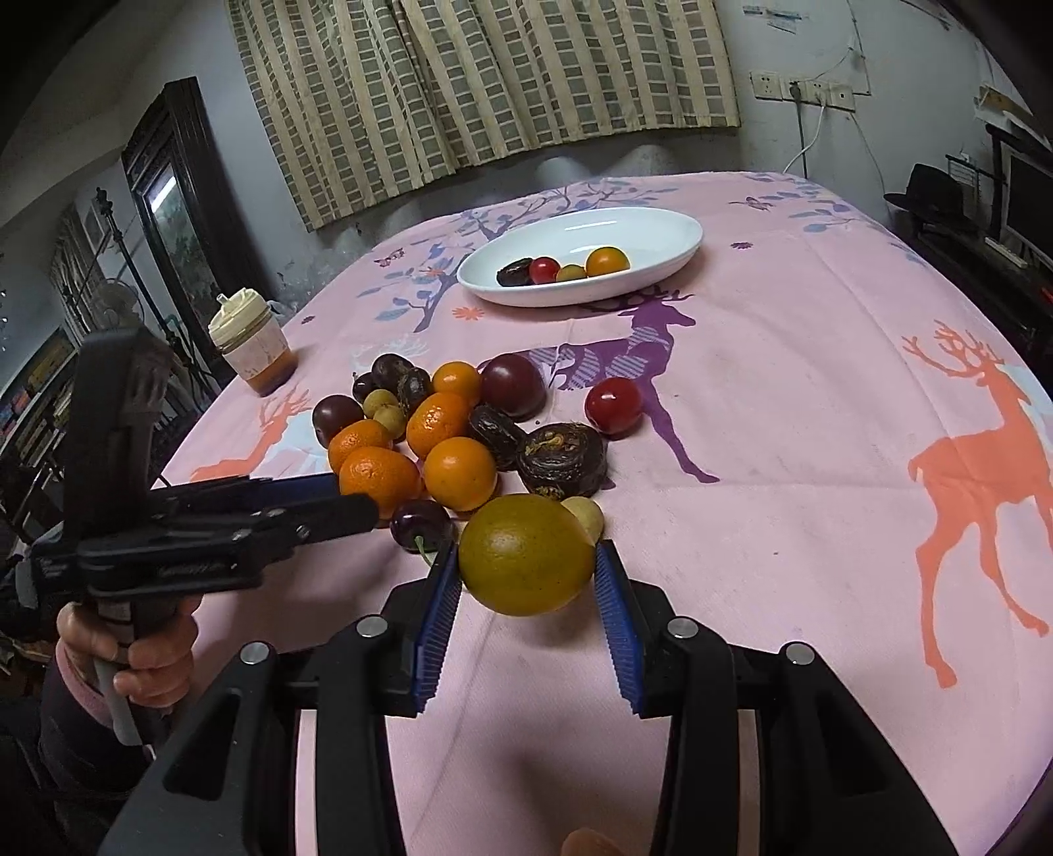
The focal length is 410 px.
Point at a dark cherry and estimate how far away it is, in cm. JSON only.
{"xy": [422, 524], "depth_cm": 18.2}
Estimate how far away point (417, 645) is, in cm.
7.2
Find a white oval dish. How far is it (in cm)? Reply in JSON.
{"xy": [652, 228], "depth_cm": 40.1}
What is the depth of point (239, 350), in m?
0.371
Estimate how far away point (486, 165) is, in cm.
100.2
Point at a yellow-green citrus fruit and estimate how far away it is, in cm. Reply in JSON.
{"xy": [526, 555], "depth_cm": 11.4}
